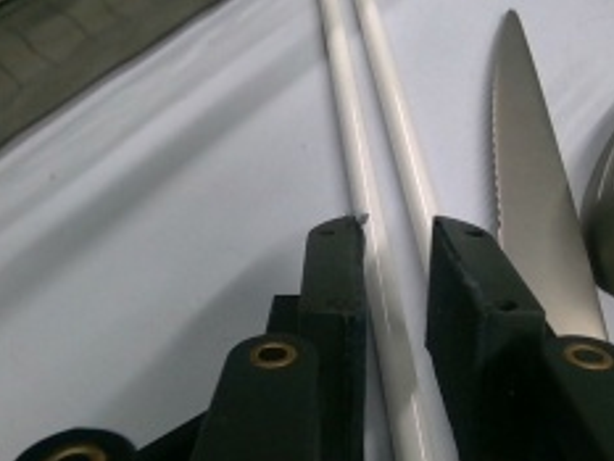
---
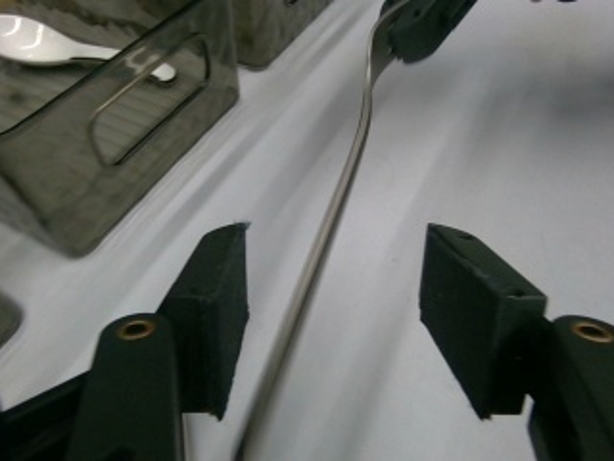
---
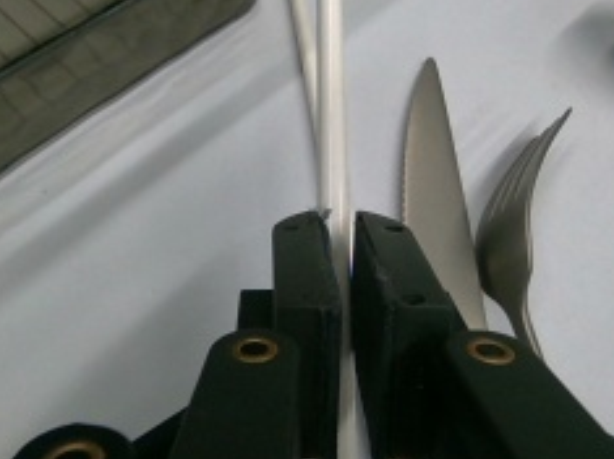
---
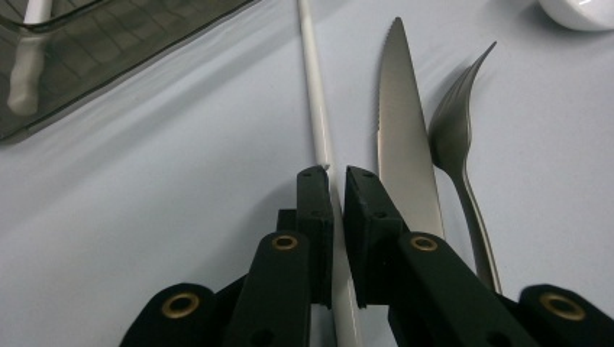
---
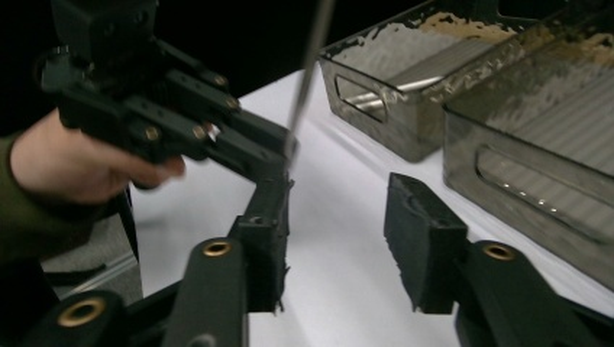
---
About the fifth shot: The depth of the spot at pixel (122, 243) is 124 cm.
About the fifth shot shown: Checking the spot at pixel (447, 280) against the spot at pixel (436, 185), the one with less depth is the spot at pixel (447, 280).
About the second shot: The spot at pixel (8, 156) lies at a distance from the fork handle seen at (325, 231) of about 14 cm.
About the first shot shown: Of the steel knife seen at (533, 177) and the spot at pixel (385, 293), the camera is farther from the steel knife seen at (533, 177).
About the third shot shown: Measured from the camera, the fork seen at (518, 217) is 15 cm away.
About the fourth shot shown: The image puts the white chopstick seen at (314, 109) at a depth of 13 cm.
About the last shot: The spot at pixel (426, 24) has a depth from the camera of 41 cm.
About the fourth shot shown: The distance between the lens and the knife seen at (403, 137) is 13 cm.
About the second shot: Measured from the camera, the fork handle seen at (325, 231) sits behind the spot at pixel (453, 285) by 13 cm.
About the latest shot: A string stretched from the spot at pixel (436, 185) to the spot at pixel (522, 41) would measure 15 cm.
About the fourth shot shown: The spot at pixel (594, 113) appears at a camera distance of 14 cm.
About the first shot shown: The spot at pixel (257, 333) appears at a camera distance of 12 cm.
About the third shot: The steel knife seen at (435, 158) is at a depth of 17 cm.
